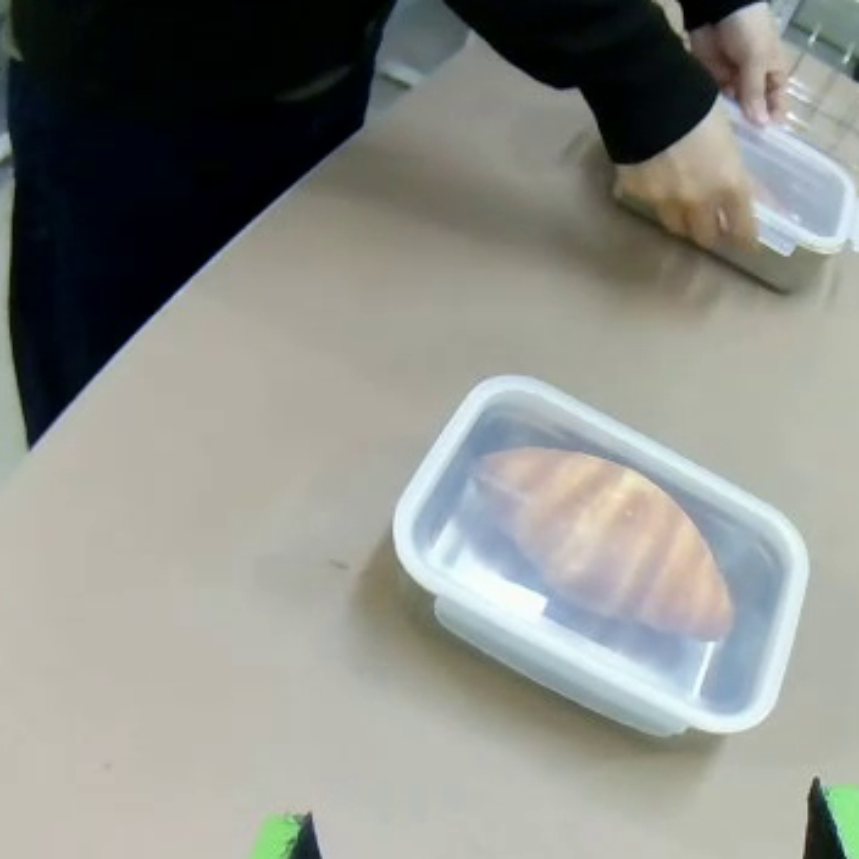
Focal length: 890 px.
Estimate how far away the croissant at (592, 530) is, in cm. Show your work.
Actual size ≈ 14.0 cm
Edge pixels: (478, 473), (731, 600)
Size in the image = √((731 − 478)² + (600 − 473)²) = 283 px
Depth = focal length × actual size / size in the image = 890 × 14.0 / 283 = 44.0 cm
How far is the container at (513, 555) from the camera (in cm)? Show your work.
Actual size ≈ 19.1 cm
Edge pixels: (420, 467), (783, 662)
Size in the image = √((783 − 420)² + (662 − 467)²) = 412 px
Depth = focal length × actual size / size in the image = 890 × 19.1 / 412 = 41.3 cm
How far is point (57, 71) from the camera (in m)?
0.461
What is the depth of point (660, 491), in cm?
43.2
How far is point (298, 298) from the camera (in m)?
0.497
